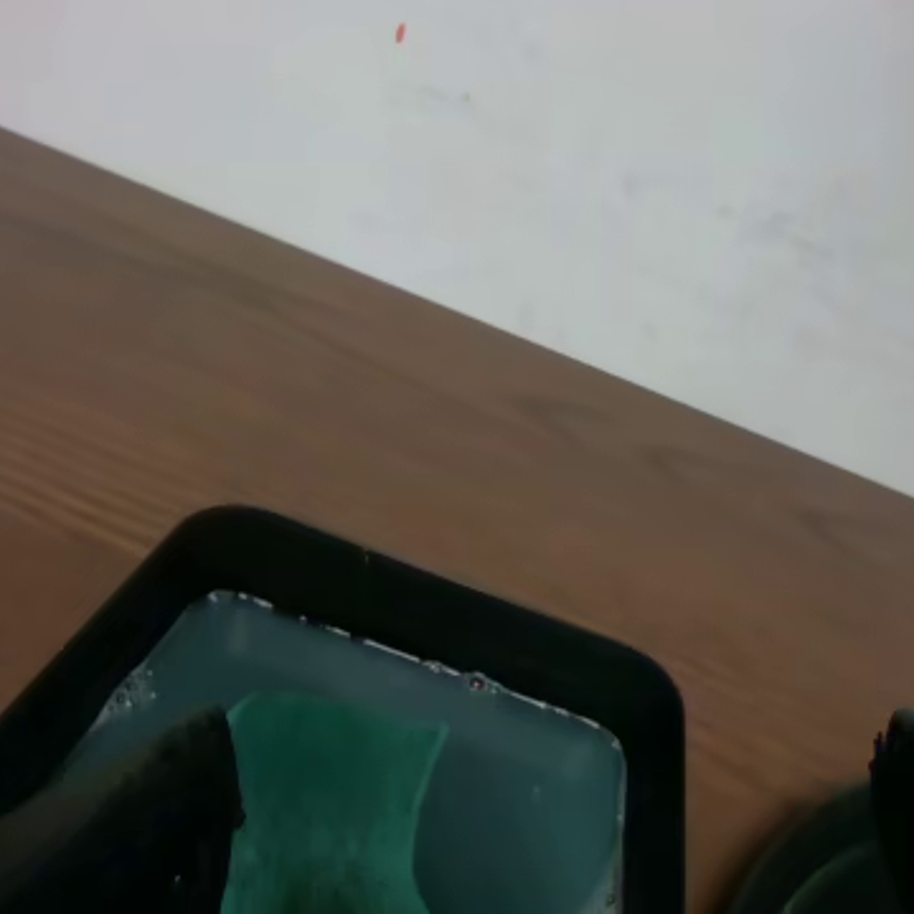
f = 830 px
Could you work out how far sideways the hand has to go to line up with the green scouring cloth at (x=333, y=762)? Left 2.8 inches.
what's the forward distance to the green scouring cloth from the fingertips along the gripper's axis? 4.9 inches.
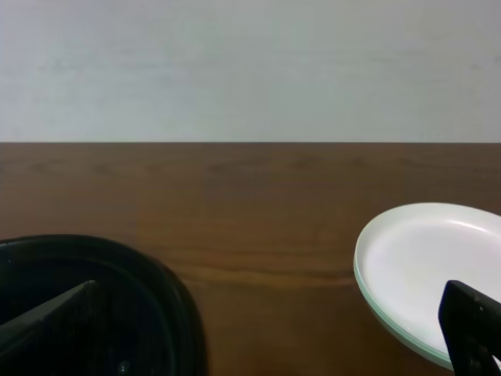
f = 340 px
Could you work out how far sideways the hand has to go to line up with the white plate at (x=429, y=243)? Right 6.7 inches.
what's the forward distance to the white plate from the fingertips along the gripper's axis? 9.0 inches.
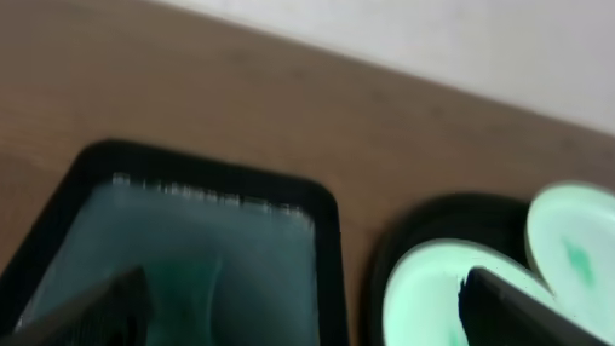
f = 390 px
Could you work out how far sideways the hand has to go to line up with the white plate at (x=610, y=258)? Right 12.0 inches.
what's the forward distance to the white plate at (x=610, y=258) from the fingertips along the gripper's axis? 9.1 inches.
